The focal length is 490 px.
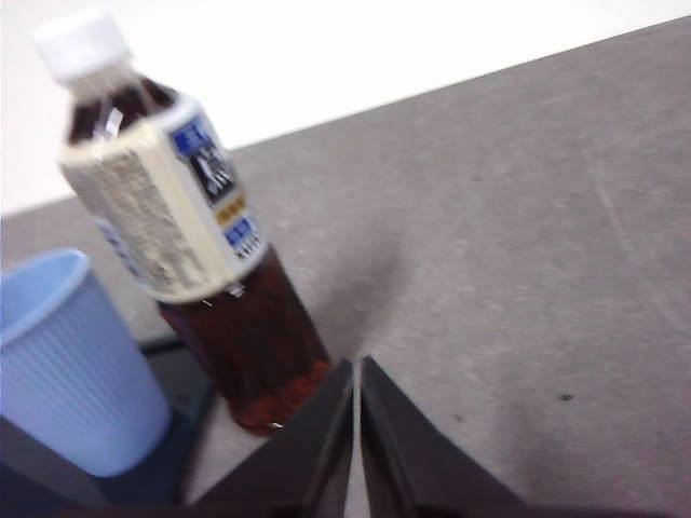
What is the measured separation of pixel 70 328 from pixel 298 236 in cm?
23.5

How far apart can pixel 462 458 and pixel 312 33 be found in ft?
2.06

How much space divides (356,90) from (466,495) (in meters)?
0.64

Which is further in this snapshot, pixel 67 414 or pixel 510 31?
pixel 510 31

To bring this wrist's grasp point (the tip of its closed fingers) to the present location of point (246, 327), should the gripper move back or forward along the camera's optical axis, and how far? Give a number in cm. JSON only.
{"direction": "forward", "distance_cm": 9.7}

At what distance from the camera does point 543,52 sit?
629 mm

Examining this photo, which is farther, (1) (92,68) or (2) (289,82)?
(2) (289,82)

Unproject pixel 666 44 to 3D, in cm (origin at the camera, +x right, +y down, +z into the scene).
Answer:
(35.5, -24.2, 55.3)

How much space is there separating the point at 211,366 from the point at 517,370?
0.15m

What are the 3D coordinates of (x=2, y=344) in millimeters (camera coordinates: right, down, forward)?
(-152, 38, 211)

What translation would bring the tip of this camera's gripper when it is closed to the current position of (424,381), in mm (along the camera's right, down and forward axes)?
(38, 39, 144)

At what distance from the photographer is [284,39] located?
2.040 feet

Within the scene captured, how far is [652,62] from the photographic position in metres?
0.53

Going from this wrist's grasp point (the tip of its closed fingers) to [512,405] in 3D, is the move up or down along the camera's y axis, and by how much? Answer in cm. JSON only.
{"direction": "down", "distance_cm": 4.3}

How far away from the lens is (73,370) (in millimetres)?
236

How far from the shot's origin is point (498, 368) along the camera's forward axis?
25.9 centimetres

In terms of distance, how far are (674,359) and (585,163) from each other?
0.21 metres

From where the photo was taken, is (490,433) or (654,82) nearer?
(490,433)

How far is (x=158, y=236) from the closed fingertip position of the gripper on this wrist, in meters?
0.11

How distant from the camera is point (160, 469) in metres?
0.27

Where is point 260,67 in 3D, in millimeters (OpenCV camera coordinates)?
(-122, -250, 641)

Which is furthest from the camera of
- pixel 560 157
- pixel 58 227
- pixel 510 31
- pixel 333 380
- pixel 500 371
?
pixel 58 227

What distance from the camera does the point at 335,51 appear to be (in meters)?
0.63

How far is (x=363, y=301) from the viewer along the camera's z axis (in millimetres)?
340

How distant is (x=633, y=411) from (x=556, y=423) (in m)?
0.03

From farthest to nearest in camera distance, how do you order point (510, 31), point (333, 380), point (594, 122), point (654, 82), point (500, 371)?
point (510, 31)
point (654, 82)
point (594, 122)
point (500, 371)
point (333, 380)

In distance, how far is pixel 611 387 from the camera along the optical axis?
0.23 metres
